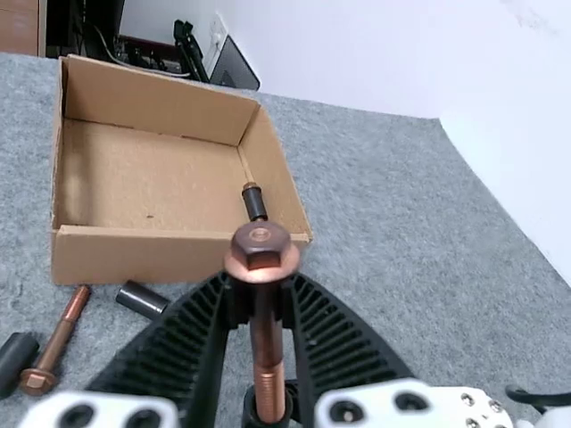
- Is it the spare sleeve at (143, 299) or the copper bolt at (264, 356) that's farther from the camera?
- the spare sleeve
